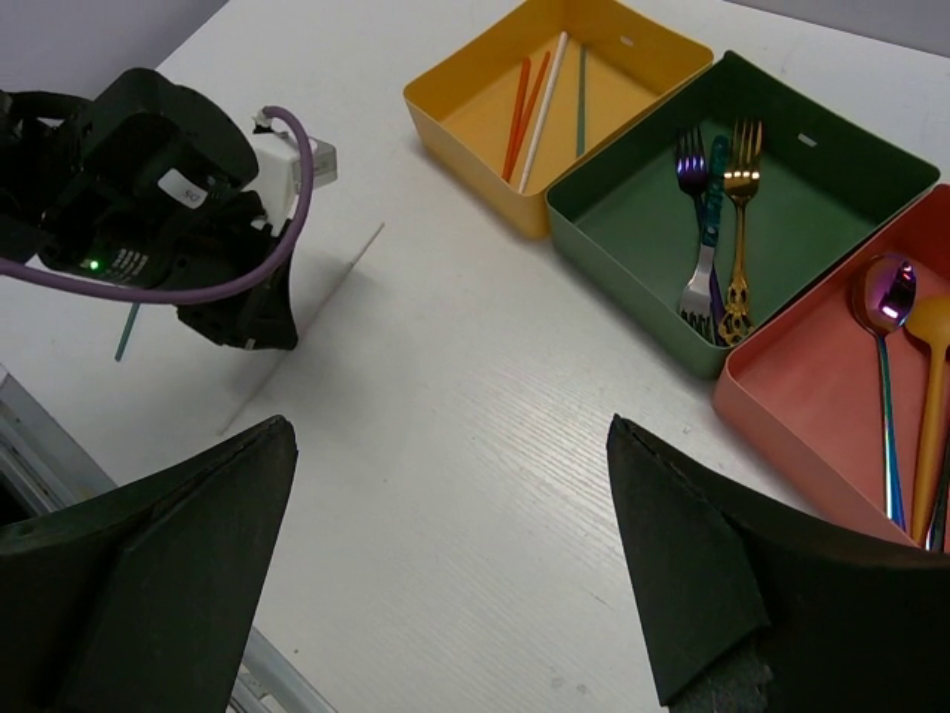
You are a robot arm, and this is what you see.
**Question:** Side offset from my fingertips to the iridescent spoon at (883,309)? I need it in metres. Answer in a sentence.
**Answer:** To line the gripper up with the iridescent spoon at (883,309), it needs to move 0.286 m right.

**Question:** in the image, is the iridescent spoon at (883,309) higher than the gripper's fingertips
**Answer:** Yes.

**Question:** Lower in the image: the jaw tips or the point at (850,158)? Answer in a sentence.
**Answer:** The jaw tips are lower in the image.

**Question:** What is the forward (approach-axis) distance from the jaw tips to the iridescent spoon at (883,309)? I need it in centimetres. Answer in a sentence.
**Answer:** Measured along the approach axis, the fingertips are short of the iridescent spoon at (883,309) by 20.0 cm.

